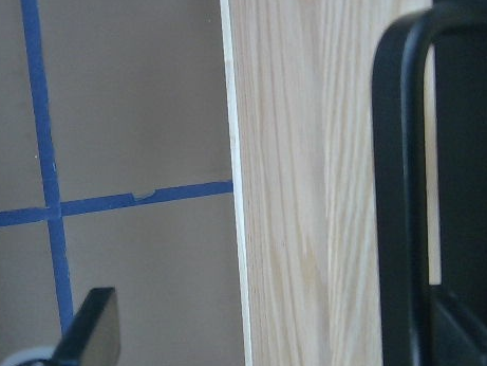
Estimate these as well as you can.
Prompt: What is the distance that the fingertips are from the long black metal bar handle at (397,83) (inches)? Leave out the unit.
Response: 3.1

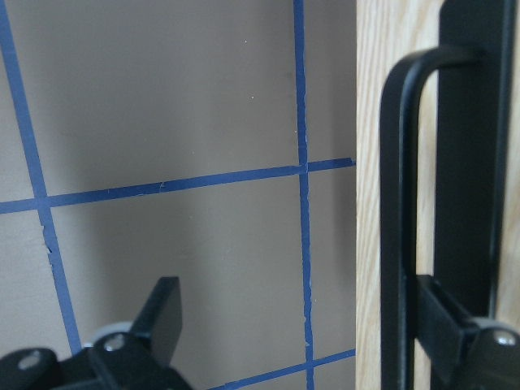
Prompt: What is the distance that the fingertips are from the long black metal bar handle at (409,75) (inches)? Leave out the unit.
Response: 3.6

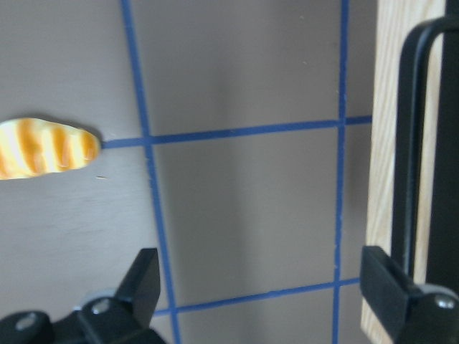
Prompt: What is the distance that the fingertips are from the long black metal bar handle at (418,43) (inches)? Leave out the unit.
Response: 5.0

